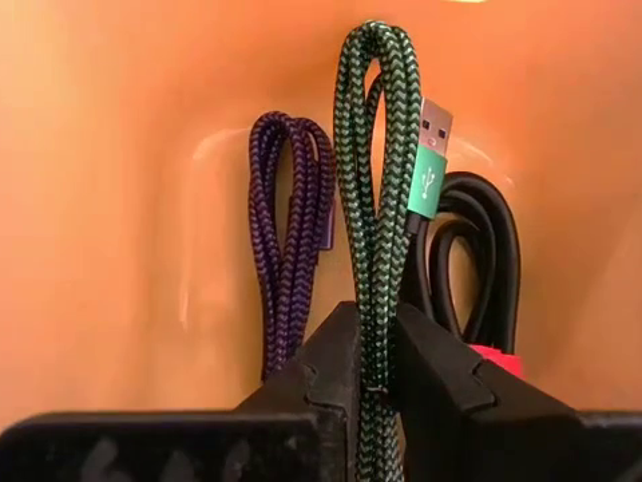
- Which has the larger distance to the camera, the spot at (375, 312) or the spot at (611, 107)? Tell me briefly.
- The spot at (611, 107) is farther.
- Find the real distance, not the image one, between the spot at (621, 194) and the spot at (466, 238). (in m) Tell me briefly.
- Best guess: 0.047 meters.
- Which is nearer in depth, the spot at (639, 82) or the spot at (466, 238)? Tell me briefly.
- The spot at (639, 82) is in front.
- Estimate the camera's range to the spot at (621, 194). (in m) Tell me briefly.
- The depth is 0.116 meters.
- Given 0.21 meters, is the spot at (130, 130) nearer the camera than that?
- yes
